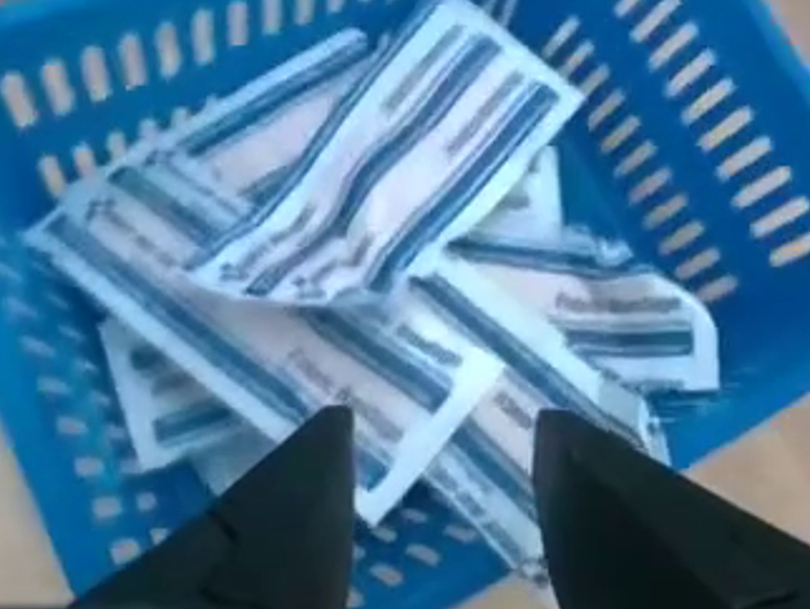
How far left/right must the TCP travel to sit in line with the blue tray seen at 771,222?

74 millimeters to the right, approximately.

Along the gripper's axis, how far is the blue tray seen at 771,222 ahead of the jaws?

Approximately 70 millimeters.

